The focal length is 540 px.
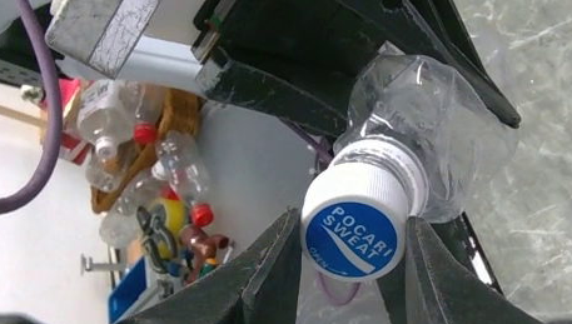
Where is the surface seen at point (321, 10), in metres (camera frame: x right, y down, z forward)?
(0.015, -0.065, 0.232)

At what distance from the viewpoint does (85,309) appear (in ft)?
9.512

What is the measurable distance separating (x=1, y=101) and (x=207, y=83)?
3.536m

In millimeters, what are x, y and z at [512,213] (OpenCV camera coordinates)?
(200, 46, 456)

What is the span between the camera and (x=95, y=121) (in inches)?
36.33

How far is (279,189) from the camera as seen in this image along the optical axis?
730 millimetres

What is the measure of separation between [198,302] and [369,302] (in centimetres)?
2.6

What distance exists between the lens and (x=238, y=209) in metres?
0.800

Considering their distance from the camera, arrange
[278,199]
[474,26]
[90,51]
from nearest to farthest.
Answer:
1. [90,51]
2. [474,26]
3. [278,199]

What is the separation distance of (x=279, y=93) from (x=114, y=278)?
3031 mm

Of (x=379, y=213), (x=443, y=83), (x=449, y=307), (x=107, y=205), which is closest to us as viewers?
(x=449, y=307)

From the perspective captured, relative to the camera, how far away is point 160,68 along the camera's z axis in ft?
1.674

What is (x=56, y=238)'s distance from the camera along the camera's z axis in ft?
9.963

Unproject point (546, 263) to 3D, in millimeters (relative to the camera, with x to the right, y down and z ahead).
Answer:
(214, 84, 421)

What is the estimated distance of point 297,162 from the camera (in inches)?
28.11

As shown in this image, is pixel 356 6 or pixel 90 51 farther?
pixel 356 6

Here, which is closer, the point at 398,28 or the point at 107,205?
the point at 398,28

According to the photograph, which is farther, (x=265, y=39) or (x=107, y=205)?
(x=107, y=205)

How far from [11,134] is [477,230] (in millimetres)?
3339

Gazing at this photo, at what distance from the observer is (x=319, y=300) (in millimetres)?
88

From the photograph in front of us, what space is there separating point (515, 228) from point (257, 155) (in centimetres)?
42.3

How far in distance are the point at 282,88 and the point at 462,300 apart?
0.156 m

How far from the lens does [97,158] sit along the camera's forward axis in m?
0.954
